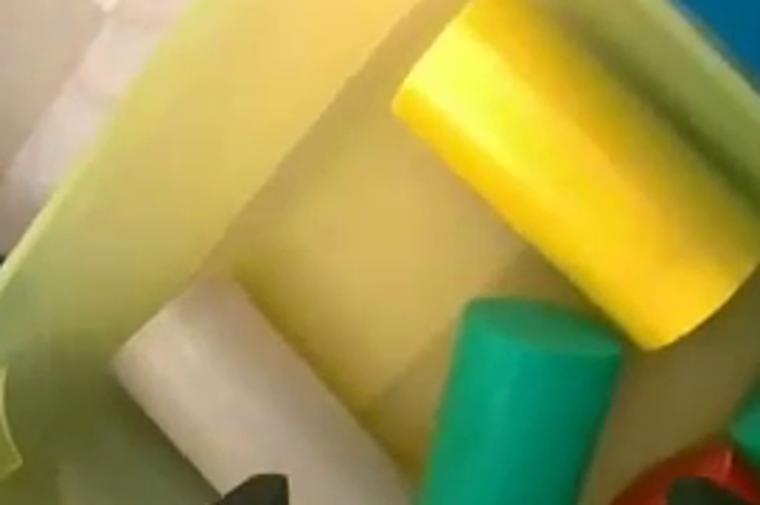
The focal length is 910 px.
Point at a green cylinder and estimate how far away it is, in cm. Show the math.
Location: (537, 357)
Edge pixels: (433, 455), (579, 493)
Span in pixels = sqrt((579 - 433)**2 + (493 - 455)**2) = 151 px
Real span ~ 2.7 cm
Distance from the camera = focal length * real span / span in pixels = 910 * 2.7 / 151 = 16.3 cm
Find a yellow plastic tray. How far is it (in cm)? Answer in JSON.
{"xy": [256, 175], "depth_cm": 17.8}
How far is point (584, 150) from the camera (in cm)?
14.1
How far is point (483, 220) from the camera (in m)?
0.18
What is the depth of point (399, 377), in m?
0.19
